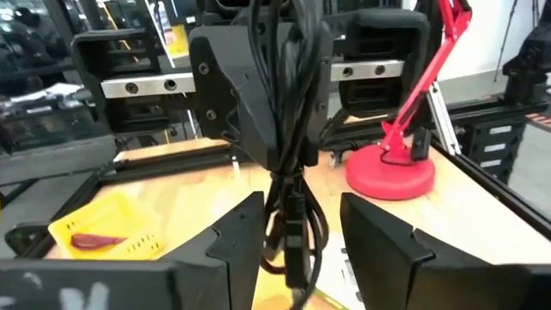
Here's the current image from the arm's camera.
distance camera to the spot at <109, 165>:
26.6in.
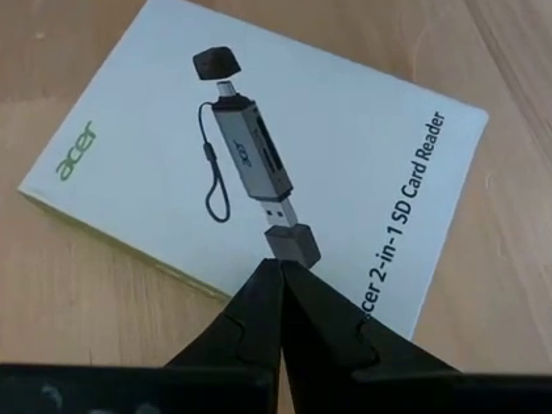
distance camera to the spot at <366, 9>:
5.5in.
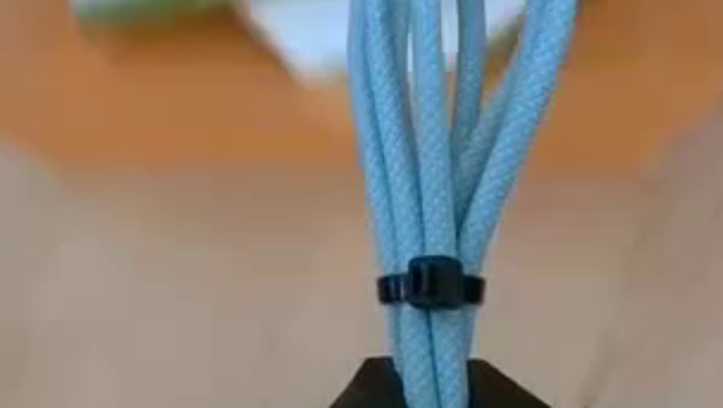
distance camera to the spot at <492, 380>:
3.7in.
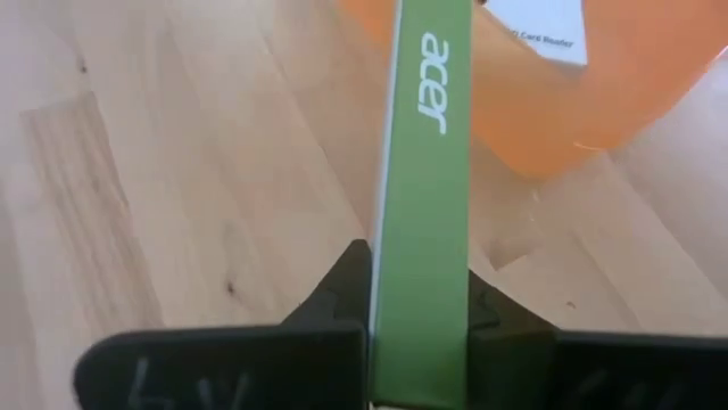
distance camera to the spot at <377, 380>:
2.3in.
